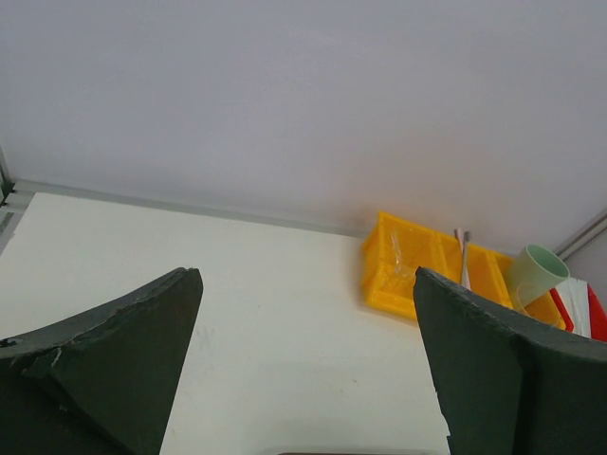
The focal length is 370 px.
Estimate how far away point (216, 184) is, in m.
0.647
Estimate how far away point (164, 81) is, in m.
0.506
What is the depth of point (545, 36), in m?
0.526
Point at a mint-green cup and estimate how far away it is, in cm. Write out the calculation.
Location: (538, 269)
Edges: (518, 255), (544, 293)
Apparent size = sqrt((544 - 518)**2 + (293 - 255)**2) = 46 px
True size ~ 7.9 cm
Distance = focal length * true size / apparent size = 370 * 7.9 / 46 = 63.5 cm
